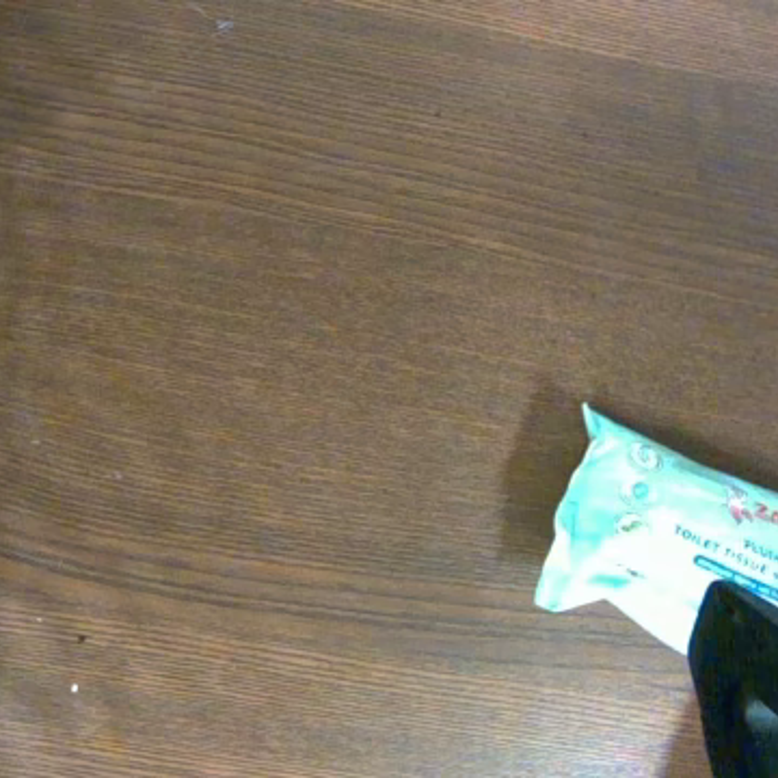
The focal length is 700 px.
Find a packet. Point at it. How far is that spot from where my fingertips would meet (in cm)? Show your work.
Where the fingertips would meet: pixel (298, 638), depth ~ 9.5 cm
Packet: pixel (671, 528), depth ~ 26.5 cm
Ahead = object depth - fingertip depth = 26.5 - 9.5 = 17.0 cm
Right of the fingertips ~ 14.0 cm
Down from the fingertips ~ 1.9 cm
Straight-line distance = sqrt(ahead**2 + right**2 + down**2) = sqrt(17.0**2 + 14.0**2 + 1.9**2) = 22.1 cm
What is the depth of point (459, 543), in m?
0.294
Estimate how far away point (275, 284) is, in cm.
30.3
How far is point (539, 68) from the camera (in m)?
0.323
